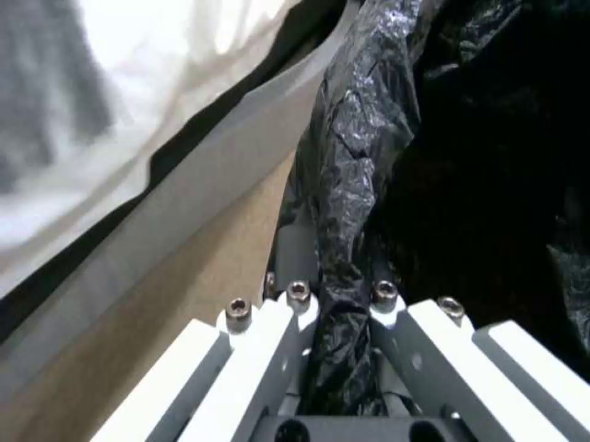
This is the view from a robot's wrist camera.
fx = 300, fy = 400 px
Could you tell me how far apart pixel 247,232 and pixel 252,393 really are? about 24.7 inches
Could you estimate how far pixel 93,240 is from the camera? about 13.2 inches
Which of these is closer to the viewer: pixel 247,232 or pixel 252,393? pixel 252,393
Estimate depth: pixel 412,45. about 4.9 inches
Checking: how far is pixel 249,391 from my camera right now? about 2.4 inches
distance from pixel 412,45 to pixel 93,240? about 14.0 inches
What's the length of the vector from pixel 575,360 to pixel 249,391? about 9.2 inches
